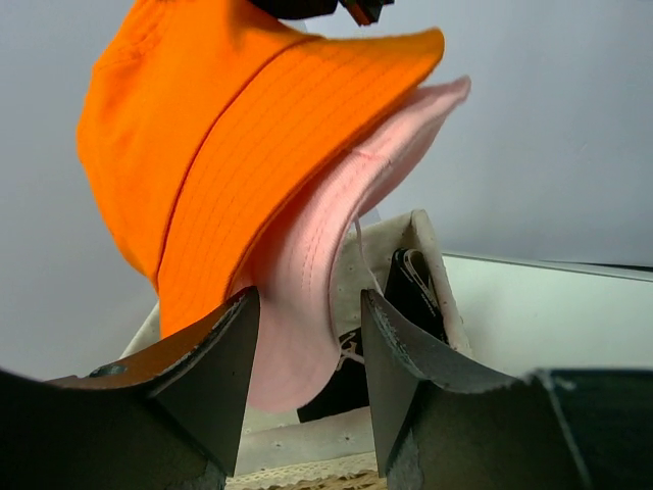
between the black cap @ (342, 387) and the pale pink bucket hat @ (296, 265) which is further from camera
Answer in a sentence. Between the pale pink bucket hat @ (296, 265) and the black cap @ (342, 387), the one that lies farther from the camera is the black cap.
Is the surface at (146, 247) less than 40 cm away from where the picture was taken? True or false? True
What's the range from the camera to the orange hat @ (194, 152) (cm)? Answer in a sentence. From where the picture was taken, the orange hat @ (194, 152) is about 15.2 cm away.
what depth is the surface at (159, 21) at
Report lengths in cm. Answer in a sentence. The depth at the surface at (159, 21) is 17.9 cm.
